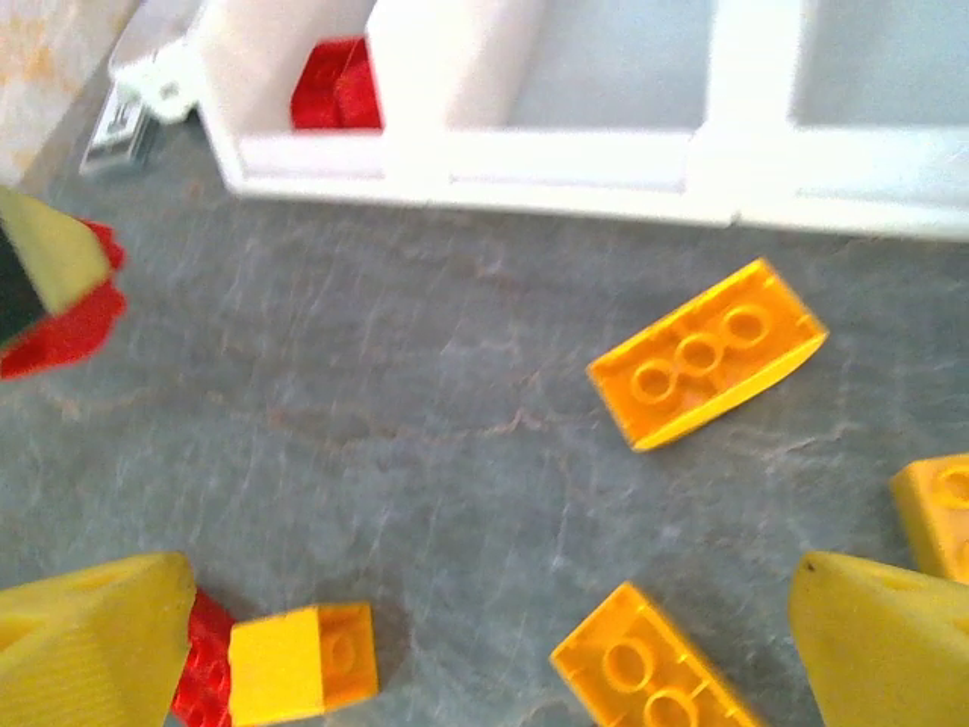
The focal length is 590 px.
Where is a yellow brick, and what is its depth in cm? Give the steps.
Position in the image: (305, 662)
Edges: (232, 673), (375, 653)
Apparent size = sqrt((375 - 232)^2 + (673 - 653)^2) = 144 px
True size: about 4.8 cm
Distance = focal length * true size / apparent size = 590 * 4.8 / 144 = 19.7 cm
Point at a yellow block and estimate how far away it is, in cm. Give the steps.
Position in the image: (724, 347)
Edges: (614, 416), (799, 301)
Apparent size = sqrt((799 - 614)^2 + (416 - 301)^2) = 218 px
True size: about 6.4 cm
Distance = focal length * true size / apparent size = 590 * 6.4 / 218 = 17.3 cm
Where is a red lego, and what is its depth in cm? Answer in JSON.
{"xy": [200, 703], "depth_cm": 22.0}
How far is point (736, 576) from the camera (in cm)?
17.8
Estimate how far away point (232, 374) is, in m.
0.296
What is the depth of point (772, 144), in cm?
17.2
